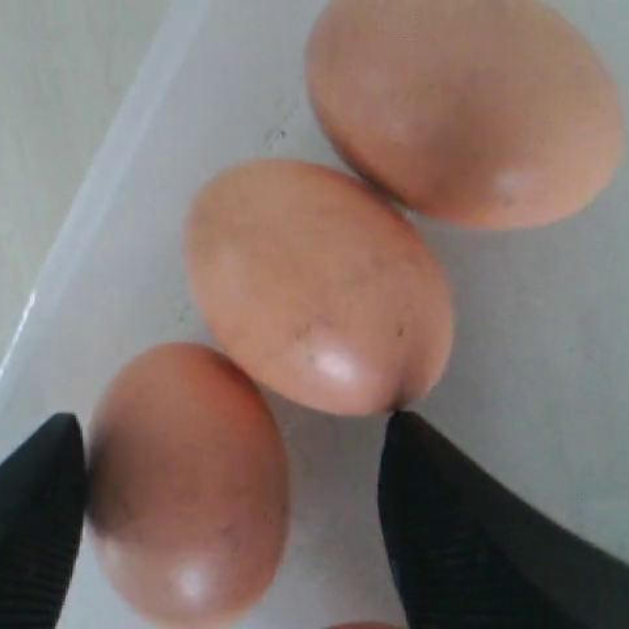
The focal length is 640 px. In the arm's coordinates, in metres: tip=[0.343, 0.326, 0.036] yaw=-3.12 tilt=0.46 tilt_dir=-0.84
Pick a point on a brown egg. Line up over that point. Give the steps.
Brown egg: pixel (477, 108)
Spot straight below the gripper: (234, 458)
Offset right in the picture ≈ 0.040 m
Offset up in the picture ≈ 0.060 m
Picture right, in the arm's axes = (cos(yaw), sin(yaw)) = (cos(-3.12), sin(-3.12)) = (-1.000, -0.022)
Picture up, in the arm's axes = (-sin(yaw), cos(yaw)) = (0.022, -1.000)
Move = offset right × picture right + offset up × picture up = 0.040 × (-1.000, -0.022) + 0.060 × (0.022, -1.000) = (-0.039, -0.061) m
Target = tip + move = (0.343, 0.326) + (-0.039, -0.061) = (0.304, 0.265) m
Distance to move = √((-0.039)² + (-0.061)²) = 0.072 m
Lined up to begin with (within 0.02 m)? 0.072 ≥ 0.02, so no
